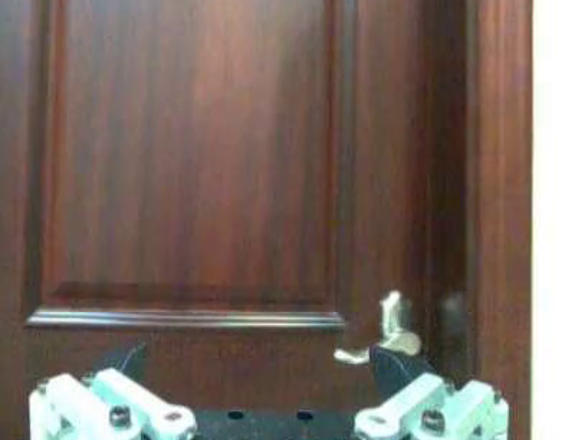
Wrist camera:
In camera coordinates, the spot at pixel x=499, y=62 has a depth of 607 millimetres.
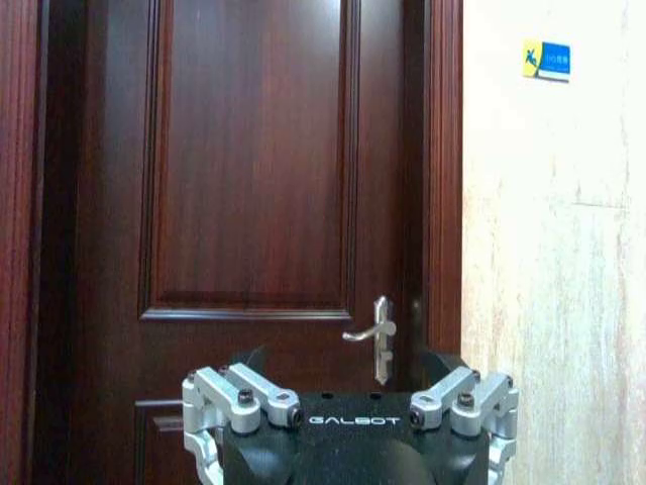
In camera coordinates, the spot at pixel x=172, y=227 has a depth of 672 millimetres.
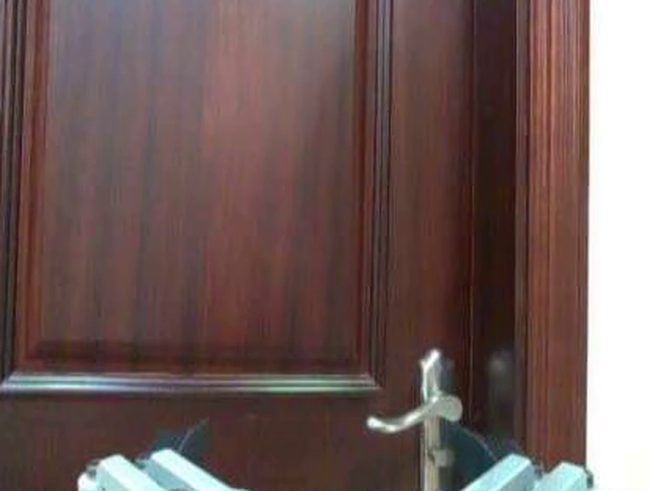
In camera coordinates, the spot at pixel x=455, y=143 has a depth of 662 millimetres.
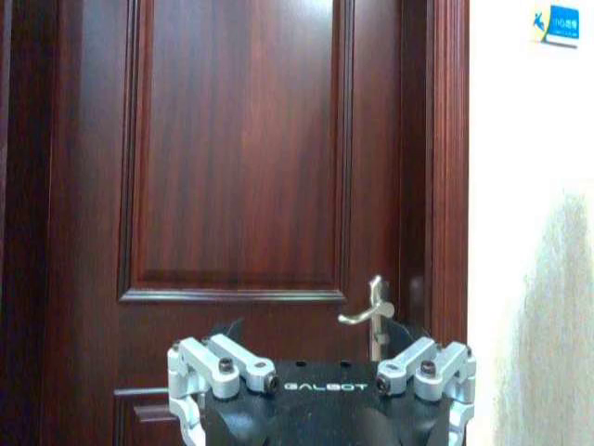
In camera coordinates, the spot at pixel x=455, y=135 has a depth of 557 millimetres.
